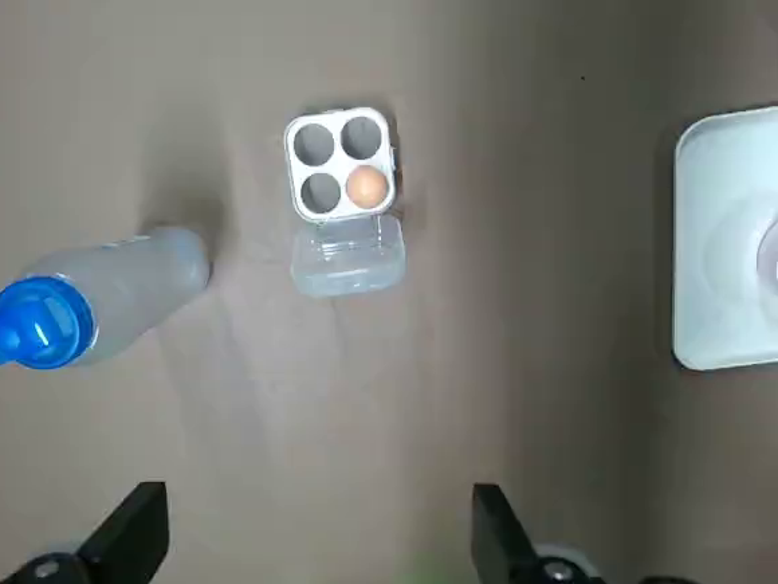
1. If you resized a life-size image of the brown egg near (365, 184) to match the actual dimensions of the bottle near (82, 302), would you be shrinking it?
No
2. If the brown egg near (365, 184) tows the bottle near (82, 302) behind it, which way is the pair heading in the image, right or left?
Right
3. Suppose the brown egg near (365, 184) and the bottle near (82, 302) trade spots. Would the brown egg near (365, 184) then be the one farther right in the image?
No
4. If each were laid down on its own shelf, which would need the longer shelf, the brown egg near (365, 184) or the bottle near (82, 302)?
The bottle
